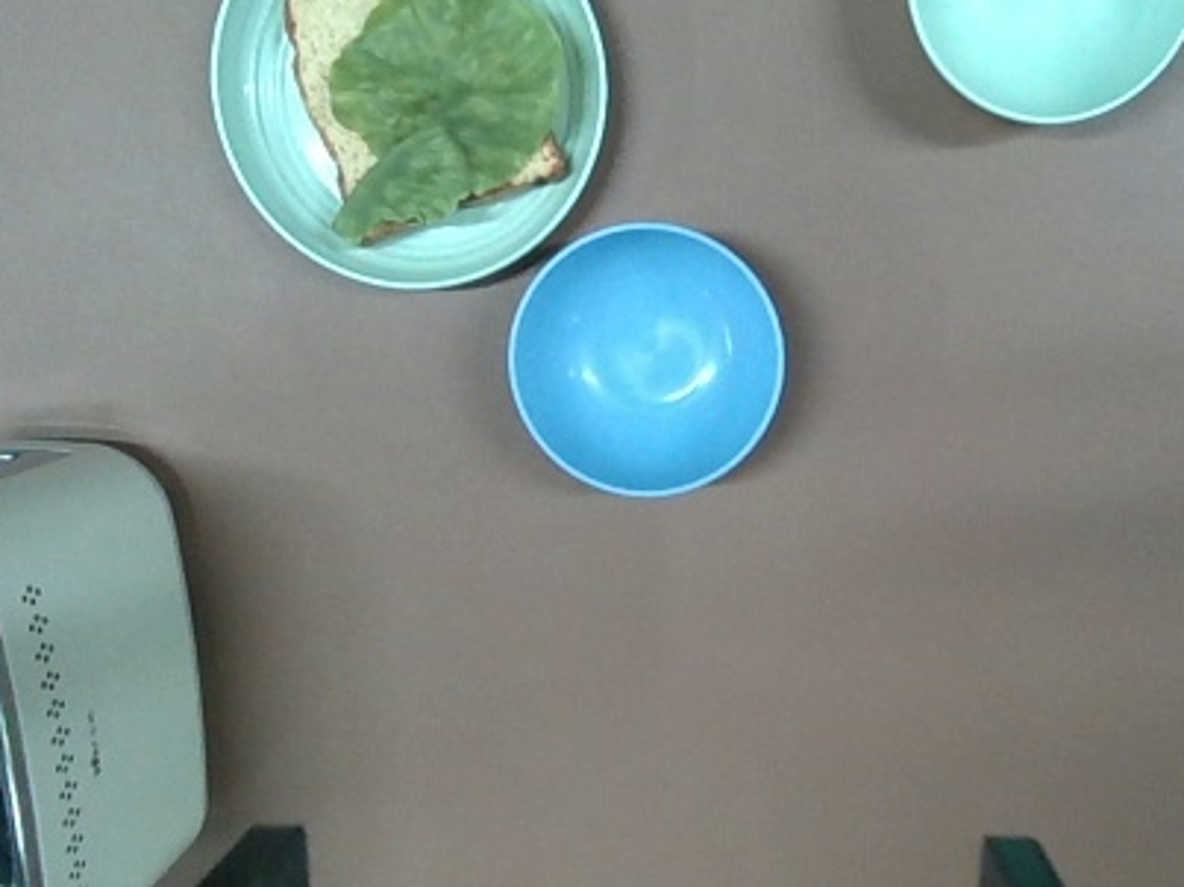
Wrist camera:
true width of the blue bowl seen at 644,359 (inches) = 5.3
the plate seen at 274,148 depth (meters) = 0.583
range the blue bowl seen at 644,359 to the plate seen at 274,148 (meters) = 0.219
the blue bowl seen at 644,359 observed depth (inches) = 23.7
